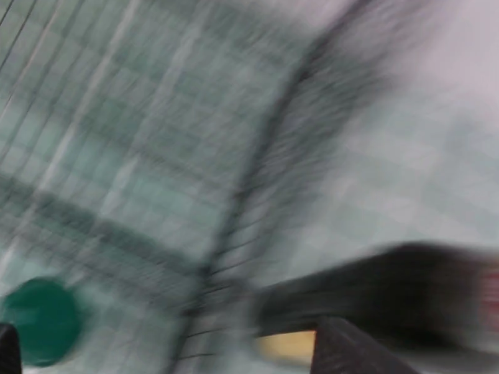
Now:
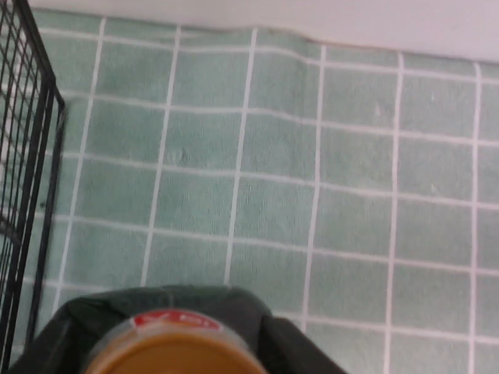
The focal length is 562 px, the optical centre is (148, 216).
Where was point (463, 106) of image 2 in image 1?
out of view
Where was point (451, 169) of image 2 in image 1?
out of view
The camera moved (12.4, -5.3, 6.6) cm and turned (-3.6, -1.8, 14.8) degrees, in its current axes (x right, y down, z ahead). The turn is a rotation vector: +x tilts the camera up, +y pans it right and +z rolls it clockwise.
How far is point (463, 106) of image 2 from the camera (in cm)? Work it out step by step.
In image 1: out of view, so can't triangulate
Depth by eye: about 36.0 cm
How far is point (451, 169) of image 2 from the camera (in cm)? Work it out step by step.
In image 1: out of view, so can't triangulate
Depth by eye: about 35.3 cm
